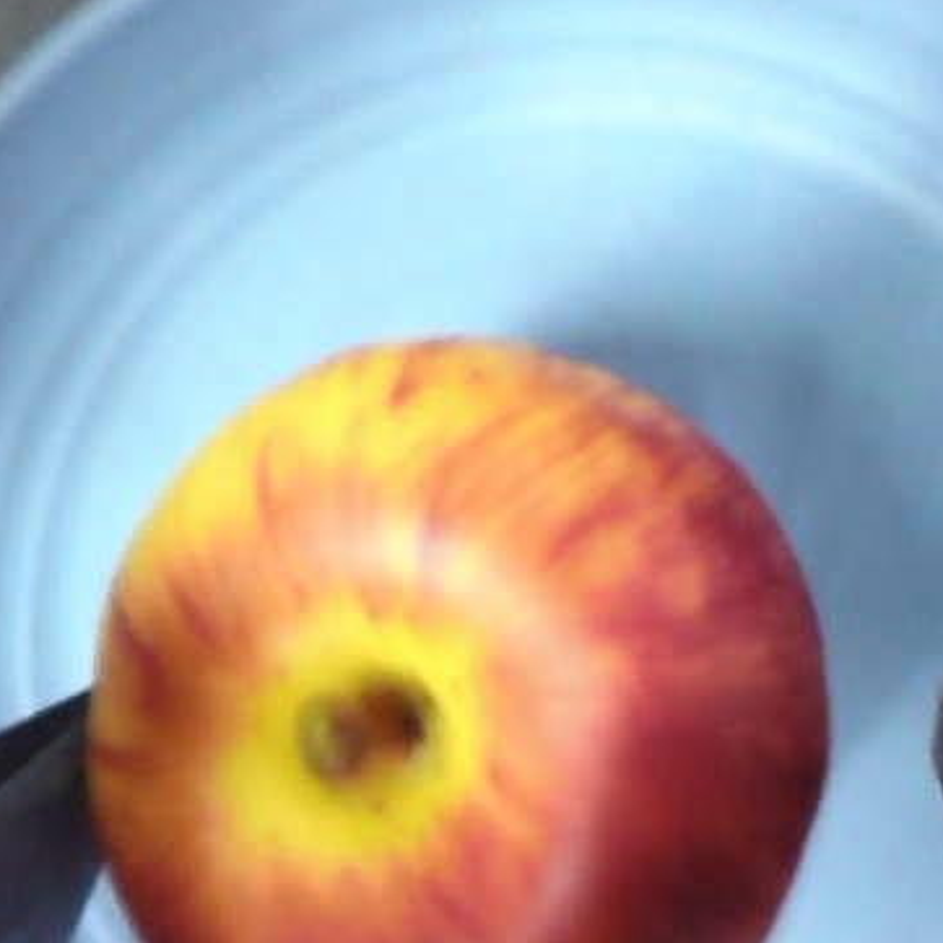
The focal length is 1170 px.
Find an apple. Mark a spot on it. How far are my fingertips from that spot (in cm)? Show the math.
Where the fingertips would meet: at (546, 710), depth ≈ 13.4 cm
Apple: at (461, 702), depth ≈ 9.5 cm
Forward = object depth − fingertip depth = 9.5 − 13.4 = -3.9 cm
Right of the fingertips ≈ -0.7 cm
Down from the fingertips ≈ -0.8 cm
Straight-line distance = √(forward² + right² + down²) = √((-3.9)² + (-0.7)² + (-0.8)²) = 4.0 cm
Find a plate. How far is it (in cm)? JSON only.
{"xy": [783, 144], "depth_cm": 16.7}
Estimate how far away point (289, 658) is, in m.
0.10
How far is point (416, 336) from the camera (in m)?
0.17
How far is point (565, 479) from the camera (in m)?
0.10
